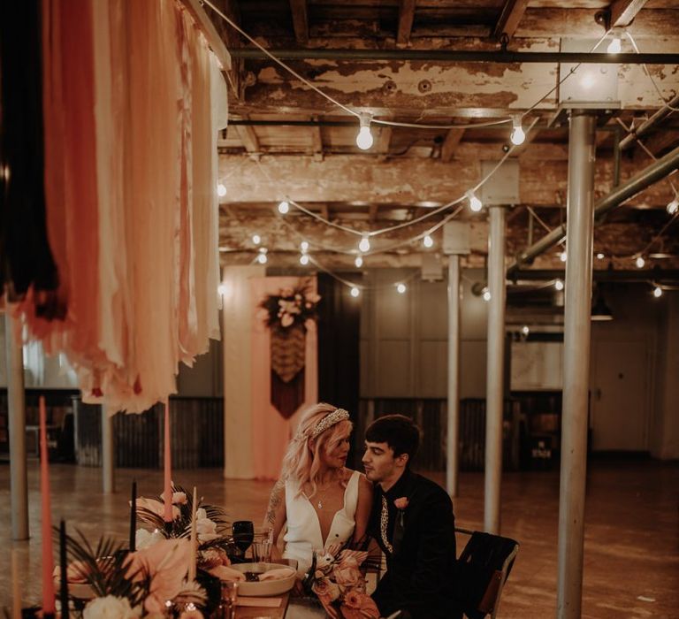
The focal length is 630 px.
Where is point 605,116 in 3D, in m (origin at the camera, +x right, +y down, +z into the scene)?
(1.60, -1.17, 3.81)

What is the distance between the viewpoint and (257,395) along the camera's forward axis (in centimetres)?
896

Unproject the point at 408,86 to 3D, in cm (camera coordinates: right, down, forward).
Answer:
(44, -141, 398)

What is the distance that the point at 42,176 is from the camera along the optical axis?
3.95 feet

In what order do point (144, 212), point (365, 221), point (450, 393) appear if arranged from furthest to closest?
point (365, 221) → point (450, 393) → point (144, 212)

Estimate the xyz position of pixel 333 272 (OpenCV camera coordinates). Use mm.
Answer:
(-87, -556, 9578)

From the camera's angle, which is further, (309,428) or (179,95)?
(309,428)

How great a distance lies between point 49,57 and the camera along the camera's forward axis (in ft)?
4.04

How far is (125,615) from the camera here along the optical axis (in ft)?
4.46

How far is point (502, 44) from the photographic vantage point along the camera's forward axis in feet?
10.7

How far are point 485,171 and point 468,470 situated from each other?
580cm

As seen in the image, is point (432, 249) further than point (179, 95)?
Yes

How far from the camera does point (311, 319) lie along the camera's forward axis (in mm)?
8875

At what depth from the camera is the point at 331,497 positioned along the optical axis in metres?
2.98

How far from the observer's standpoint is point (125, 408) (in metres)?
1.51

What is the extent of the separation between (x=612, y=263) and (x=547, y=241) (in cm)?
352

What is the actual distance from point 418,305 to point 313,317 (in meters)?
2.43

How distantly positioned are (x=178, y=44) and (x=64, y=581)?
141cm

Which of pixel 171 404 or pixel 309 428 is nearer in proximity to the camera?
pixel 309 428

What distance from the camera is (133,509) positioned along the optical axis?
171cm

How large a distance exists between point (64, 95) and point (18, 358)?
4940 millimetres

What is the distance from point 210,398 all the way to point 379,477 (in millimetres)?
7766

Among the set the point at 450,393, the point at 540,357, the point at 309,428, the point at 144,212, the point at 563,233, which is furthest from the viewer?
the point at 540,357
